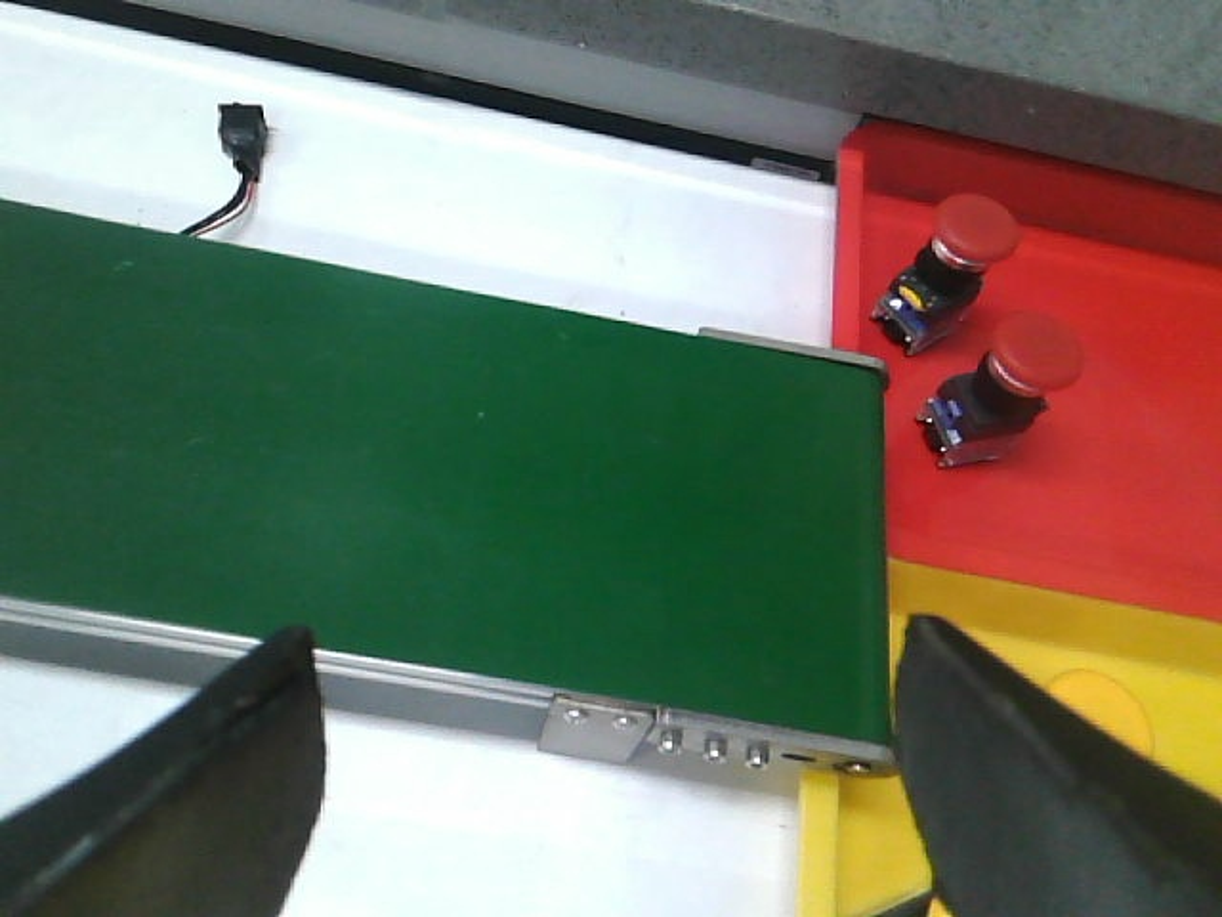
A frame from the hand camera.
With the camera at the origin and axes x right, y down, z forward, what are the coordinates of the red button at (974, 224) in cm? (16.0, -9.2, 41.0)
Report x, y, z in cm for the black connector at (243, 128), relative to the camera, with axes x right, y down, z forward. (-17.6, -15.0, 46.2)
